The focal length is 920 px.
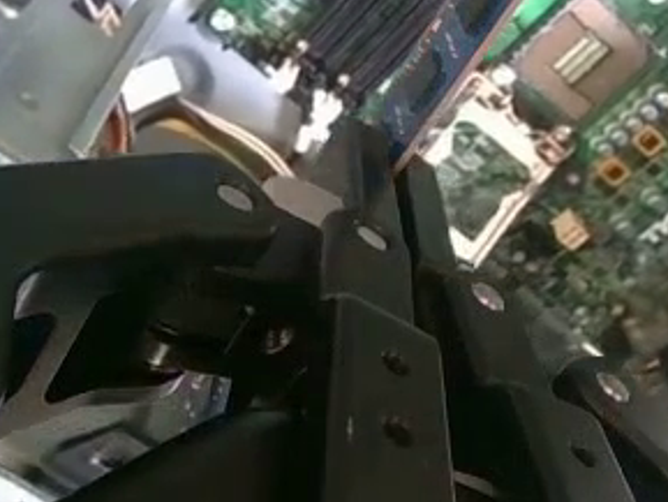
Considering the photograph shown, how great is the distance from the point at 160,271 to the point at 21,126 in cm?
14.2

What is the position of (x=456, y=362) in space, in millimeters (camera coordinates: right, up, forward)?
(14, -13, 109)

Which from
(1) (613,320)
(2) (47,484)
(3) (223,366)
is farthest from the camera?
(1) (613,320)

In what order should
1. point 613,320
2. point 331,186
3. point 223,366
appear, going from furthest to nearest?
point 613,320 → point 331,186 → point 223,366

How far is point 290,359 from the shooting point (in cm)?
10.2

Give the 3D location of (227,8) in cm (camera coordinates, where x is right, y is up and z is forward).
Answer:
(-4.0, 9.1, 33.7)

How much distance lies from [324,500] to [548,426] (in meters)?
0.03

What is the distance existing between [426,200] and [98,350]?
0.06 meters

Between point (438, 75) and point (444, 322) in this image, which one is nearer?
point (444, 322)

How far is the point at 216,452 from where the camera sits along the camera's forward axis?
0.08 meters

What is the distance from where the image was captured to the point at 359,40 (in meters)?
0.34

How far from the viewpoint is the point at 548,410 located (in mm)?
96

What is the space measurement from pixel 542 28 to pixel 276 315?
258mm

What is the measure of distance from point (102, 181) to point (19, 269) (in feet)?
0.06

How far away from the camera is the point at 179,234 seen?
0.317 ft

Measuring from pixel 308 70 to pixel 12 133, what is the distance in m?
0.14

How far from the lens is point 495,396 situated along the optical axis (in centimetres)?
9.8

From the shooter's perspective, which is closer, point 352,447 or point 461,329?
point 352,447

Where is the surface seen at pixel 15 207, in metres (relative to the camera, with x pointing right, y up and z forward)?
(-0.030, 0.004, 0.087)

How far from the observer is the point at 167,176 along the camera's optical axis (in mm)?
105

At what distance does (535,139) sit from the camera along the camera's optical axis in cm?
35.7

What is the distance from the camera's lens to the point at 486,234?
0.37 meters

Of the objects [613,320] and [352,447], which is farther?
[613,320]
